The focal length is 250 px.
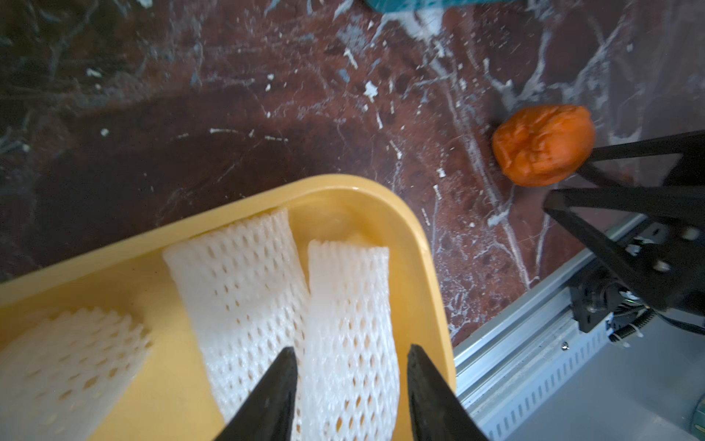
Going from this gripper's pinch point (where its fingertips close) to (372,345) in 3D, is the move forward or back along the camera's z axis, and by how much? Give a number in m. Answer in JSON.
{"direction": "forward", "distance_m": 0.044}

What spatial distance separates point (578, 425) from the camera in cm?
32.0

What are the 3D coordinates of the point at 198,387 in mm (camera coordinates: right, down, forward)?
(-93, 96, 150)

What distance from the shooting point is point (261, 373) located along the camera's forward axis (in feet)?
0.42

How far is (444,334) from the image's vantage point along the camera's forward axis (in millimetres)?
133

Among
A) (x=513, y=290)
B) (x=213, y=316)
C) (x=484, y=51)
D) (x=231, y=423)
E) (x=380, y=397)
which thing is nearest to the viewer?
(x=231, y=423)

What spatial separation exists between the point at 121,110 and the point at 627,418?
2.199 feet

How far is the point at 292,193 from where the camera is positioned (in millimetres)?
95

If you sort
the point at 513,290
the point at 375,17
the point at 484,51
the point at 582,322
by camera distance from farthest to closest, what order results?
1. the point at 582,322
2. the point at 513,290
3. the point at 484,51
4. the point at 375,17

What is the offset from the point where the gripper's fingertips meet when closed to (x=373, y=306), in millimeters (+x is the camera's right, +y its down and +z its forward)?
(13, -5, 43)

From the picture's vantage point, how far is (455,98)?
0.641 feet

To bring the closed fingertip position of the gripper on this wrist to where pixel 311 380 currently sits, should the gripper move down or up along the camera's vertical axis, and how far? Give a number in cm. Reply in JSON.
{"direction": "down", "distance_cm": 3.2}

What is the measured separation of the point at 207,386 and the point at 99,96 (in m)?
0.16

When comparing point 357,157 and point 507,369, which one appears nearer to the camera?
point 357,157

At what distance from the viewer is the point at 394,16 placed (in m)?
0.17

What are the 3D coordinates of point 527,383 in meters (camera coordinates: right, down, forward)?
(0.192, 0.166, 0.268)

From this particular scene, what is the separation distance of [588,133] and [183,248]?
0.849 feet

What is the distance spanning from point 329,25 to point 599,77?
0.29 m

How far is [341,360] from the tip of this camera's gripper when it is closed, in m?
0.05

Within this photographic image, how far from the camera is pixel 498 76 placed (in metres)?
0.21

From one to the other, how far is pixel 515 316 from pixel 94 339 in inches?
12.66

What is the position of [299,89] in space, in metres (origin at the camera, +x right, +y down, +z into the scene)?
(-0.032, -0.076, 0.154)

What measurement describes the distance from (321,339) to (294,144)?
110mm

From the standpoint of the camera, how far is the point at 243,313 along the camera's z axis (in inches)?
4.94

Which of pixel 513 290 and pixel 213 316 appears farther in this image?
pixel 513 290

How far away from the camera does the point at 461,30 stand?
190 mm
